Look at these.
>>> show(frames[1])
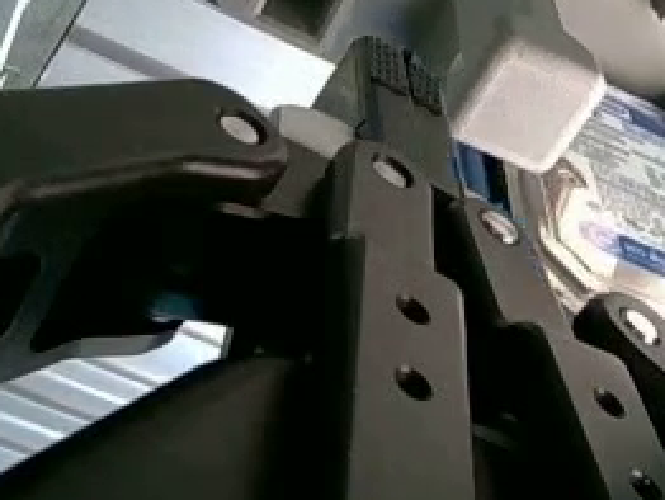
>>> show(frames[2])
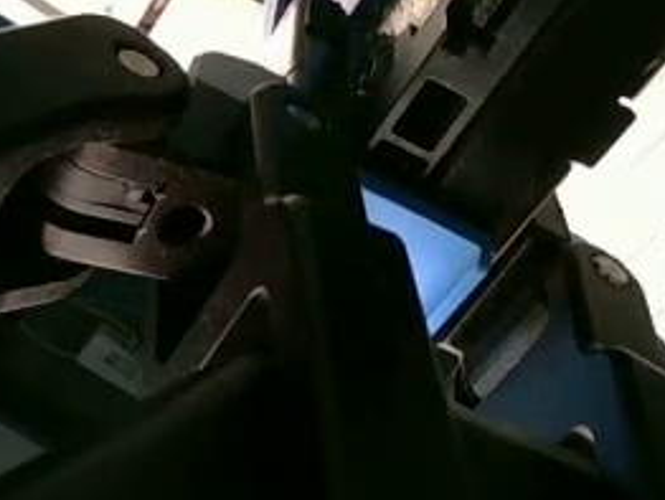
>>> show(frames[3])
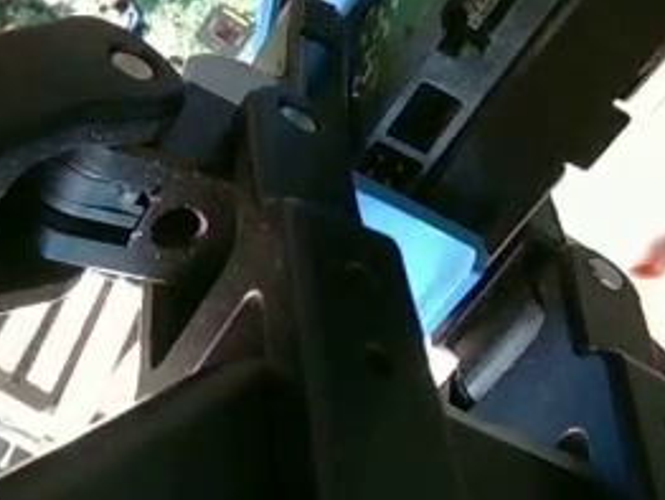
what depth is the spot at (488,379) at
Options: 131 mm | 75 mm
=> 131 mm
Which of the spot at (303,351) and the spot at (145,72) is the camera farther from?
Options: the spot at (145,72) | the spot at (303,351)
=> the spot at (145,72)
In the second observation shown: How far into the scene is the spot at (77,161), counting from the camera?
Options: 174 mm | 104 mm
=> 104 mm
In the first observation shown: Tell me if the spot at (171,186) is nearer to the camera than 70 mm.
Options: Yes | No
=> No
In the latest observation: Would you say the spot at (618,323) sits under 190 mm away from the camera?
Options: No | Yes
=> Yes
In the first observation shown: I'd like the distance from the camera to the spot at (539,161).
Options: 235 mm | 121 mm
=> 235 mm
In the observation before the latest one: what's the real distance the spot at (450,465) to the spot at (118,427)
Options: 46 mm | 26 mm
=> 26 mm
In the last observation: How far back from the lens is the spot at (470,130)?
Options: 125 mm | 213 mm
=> 125 mm
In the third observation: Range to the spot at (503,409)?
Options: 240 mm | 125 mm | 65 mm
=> 125 mm
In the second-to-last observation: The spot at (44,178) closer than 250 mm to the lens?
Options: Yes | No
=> Yes
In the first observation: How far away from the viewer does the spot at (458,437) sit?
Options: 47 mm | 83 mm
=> 83 mm
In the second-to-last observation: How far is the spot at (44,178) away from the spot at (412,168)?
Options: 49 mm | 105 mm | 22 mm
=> 49 mm
